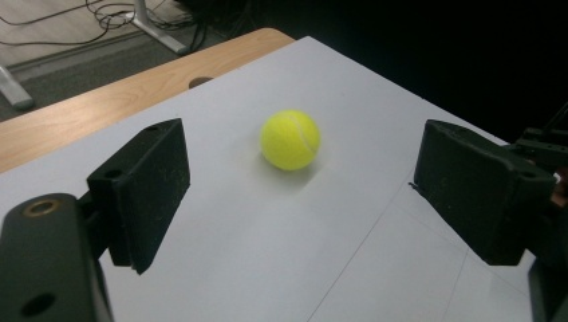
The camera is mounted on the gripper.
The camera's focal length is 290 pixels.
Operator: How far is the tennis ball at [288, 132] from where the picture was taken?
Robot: 29.8 cm, roughly.
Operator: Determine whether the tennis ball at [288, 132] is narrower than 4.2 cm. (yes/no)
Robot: no
